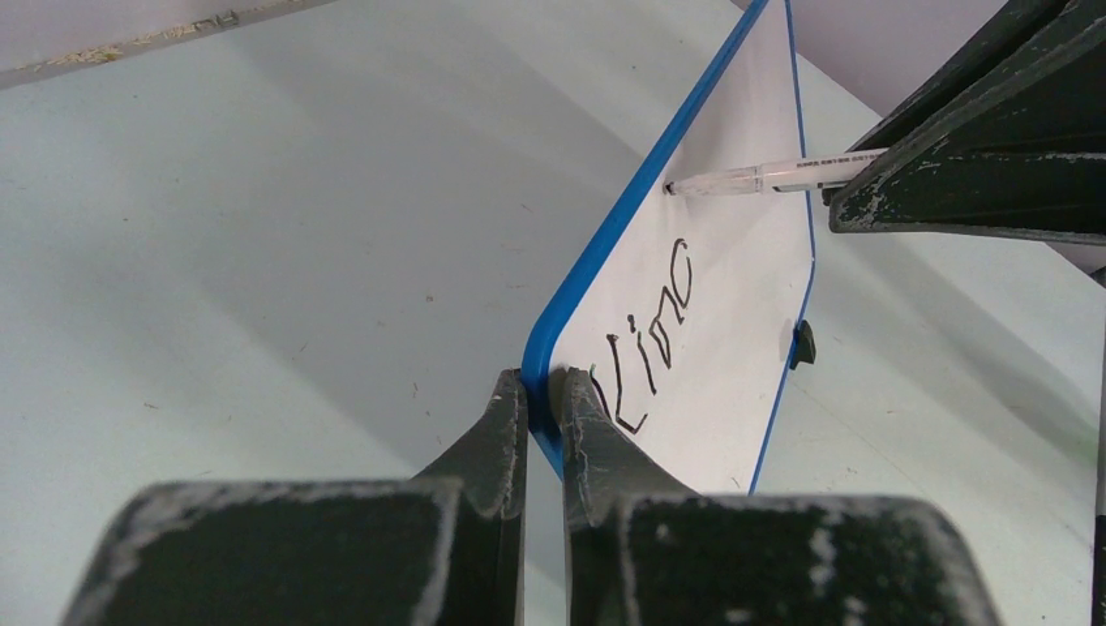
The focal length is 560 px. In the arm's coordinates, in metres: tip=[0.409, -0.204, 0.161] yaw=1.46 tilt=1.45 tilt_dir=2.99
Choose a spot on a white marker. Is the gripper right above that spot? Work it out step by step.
White marker: pixel (819, 172)
Going straight down, the gripper lands at: (459, 520)
Offset right in the image ≈ 0.080 m
Offset up in the image ≈ 0.070 m
Image right, in the arm's axes = (cos(yaw), sin(yaw)) = (cos(1.46), sin(1.46)) = (0.111, 0.994)
Image up, in the arm's axes = (-sin(yaw), cos(yaw)) = (-0.994, 0.111)
Move = offset right * image right + offset up * image up = 0.080 * (0.111, 0.994) + 0.070 * (-0.994, 0.111) = (-0.061, 0.087) m
Target = tip + move = (0.409, -0.204) + (-0.061, 0.087) = (0.348, -0.117) m
Length of the move = sqrt((-0.061)^2 + 0.087^2) = 0.106 m
Lined up (within 0.02 m)? 0.106 >= 0.02, so no
